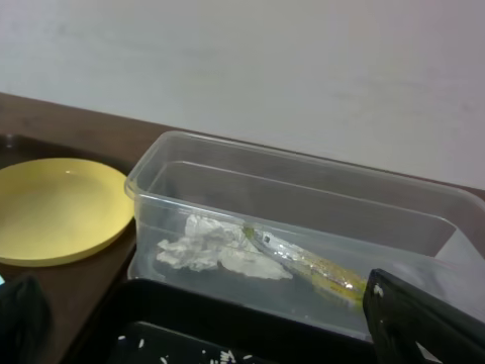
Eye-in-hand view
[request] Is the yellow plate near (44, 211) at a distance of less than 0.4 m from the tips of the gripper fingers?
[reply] Yes
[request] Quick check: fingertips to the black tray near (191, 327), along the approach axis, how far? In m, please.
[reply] About 0.11 m
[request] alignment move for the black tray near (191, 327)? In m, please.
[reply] Left 0.00 m / down 0.14 m
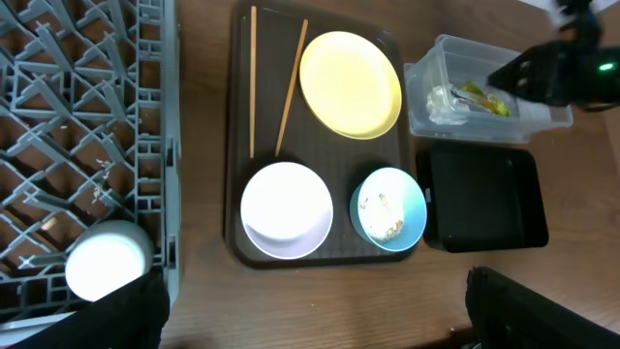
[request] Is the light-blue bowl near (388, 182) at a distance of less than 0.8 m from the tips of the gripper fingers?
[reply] Yes
